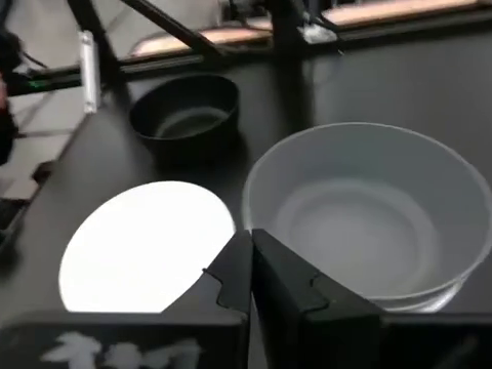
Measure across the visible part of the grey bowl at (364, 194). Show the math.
Real size ≈ 16.2 cm
Opposite edges: (275, 145), (477, 264)
Size in pixels = √((477 − 275)² + (264 − 145)²) = 234 px
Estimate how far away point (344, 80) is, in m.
0.513
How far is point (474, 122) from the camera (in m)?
0.397
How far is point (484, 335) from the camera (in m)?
0.035
